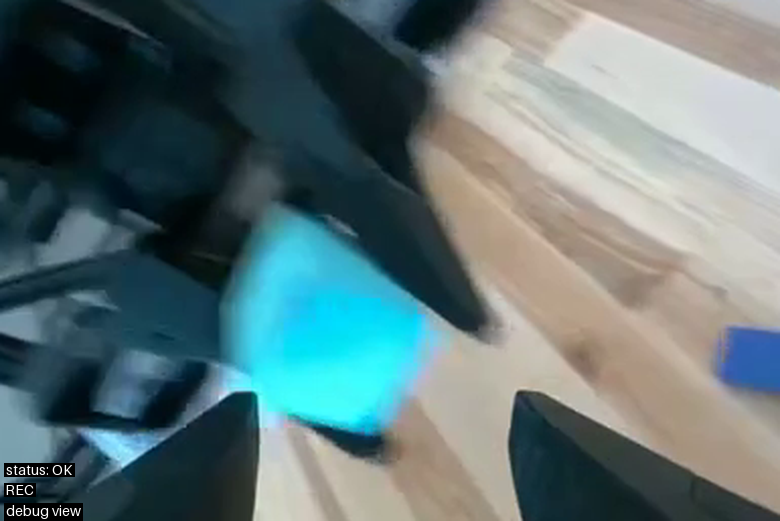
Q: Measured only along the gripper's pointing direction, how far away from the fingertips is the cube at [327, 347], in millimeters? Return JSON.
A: {"result_mm": 39}
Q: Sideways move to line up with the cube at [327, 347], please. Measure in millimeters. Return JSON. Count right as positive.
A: {"right_mm": -10}
